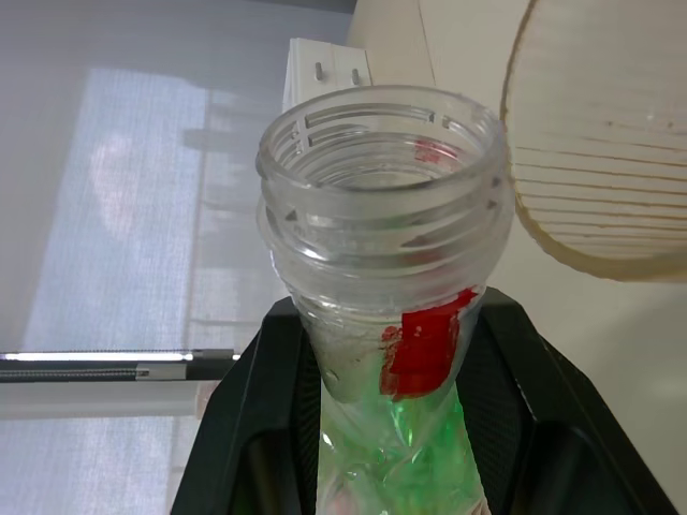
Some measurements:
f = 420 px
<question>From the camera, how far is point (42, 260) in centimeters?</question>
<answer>70.0</answer>
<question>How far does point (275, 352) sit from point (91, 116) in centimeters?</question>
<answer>92.2</answer>
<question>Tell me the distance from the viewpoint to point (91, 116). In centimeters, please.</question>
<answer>81.1</answer>
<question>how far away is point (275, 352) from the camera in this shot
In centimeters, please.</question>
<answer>6.7</answer>
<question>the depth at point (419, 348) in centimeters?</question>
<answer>6.5</answer>
